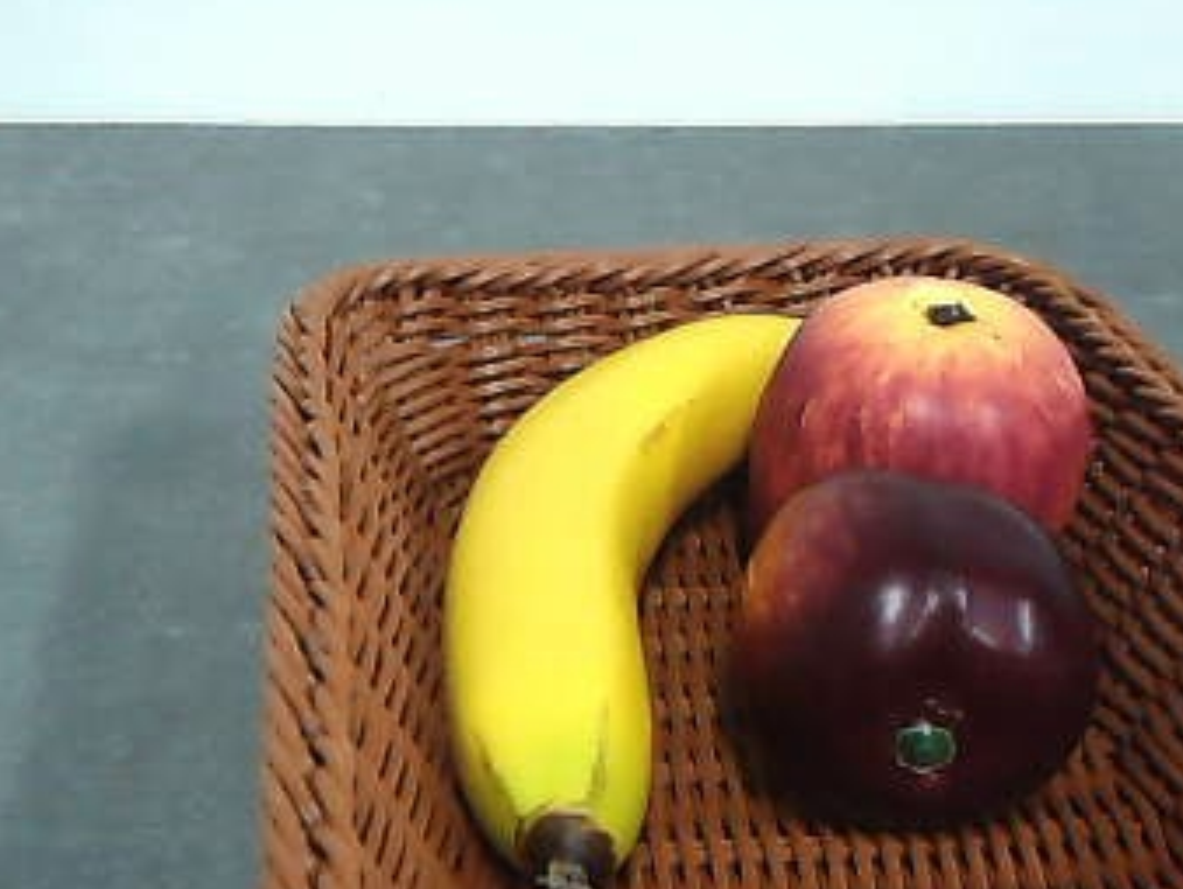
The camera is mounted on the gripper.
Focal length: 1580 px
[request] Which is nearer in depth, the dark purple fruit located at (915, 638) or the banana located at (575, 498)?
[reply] the dark purple fruit
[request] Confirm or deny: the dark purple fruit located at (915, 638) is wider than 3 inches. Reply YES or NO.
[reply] NO
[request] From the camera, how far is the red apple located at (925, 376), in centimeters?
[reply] 32.0 centimeters
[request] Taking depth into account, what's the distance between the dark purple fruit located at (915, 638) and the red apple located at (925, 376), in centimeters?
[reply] 7.1 centimeters
